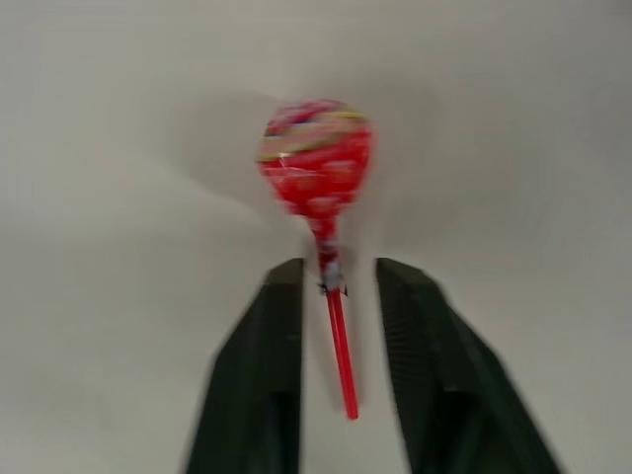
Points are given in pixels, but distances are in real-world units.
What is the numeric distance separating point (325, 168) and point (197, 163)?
3.4cm

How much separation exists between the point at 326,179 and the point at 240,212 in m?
0.026

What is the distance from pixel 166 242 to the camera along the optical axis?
0.101 meters

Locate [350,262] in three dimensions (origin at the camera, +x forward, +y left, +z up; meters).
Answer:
(0.105, -0.009, -0.006)

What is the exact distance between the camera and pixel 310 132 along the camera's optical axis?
8.8 centimetres

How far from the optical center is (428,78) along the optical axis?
0.097m

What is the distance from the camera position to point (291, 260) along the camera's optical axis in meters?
0.093

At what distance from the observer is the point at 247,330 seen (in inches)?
2.89

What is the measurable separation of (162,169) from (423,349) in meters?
0.075

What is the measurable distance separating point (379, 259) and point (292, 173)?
30 mm

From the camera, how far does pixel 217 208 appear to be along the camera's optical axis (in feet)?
0.327

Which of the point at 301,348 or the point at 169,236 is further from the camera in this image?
the point at 169,236

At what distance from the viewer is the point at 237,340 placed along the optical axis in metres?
0.072

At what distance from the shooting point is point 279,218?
4.00 inches

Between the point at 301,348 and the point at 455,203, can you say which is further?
the point at 455,203

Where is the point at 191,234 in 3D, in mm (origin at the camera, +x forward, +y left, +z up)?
(100, 32, 1)

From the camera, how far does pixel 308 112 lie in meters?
0.090

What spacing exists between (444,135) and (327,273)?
46mm

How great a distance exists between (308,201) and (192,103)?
0.039 m

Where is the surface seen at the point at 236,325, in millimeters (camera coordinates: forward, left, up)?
(75, 15, -17)
